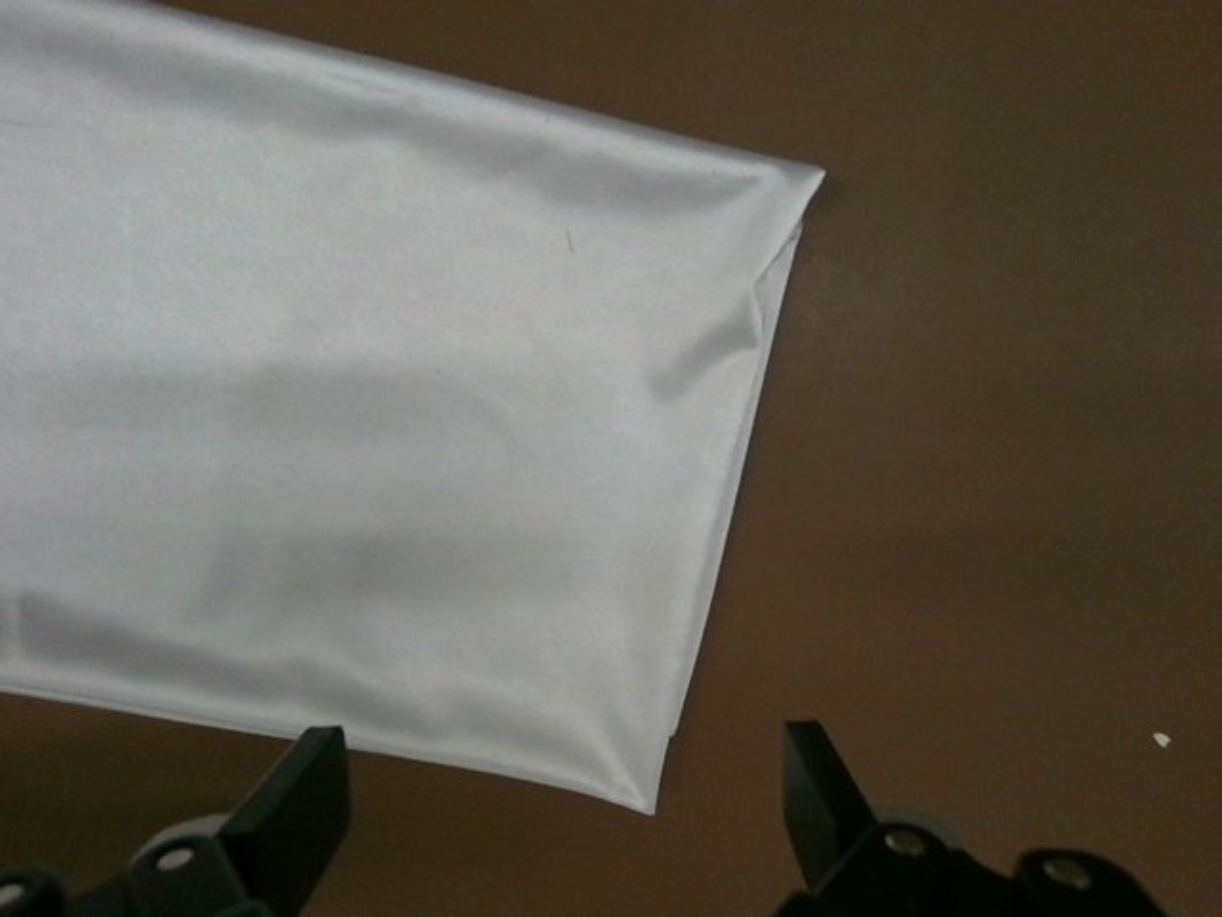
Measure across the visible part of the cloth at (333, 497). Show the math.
True size ≈ 35.0 cm
Edge pixels: (289, 735), (414, 72)
Size in pixels = √((414 − 289)² + (735 − 72)²) = 675 px
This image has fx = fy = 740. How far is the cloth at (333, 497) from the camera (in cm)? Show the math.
Distance from the camera = focal length × true size ÷ size in pixels = 740 × 35.0 ÷ 675 = 38.4 cm
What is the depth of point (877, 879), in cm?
9.5
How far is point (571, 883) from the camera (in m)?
0.433
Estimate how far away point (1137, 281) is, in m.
0.397
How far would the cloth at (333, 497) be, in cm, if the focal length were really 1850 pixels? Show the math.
Distance from the camera = focal length × true size ÷ size in pixels = 1850 × 35.0 ÷ 675 = 95.9 cm
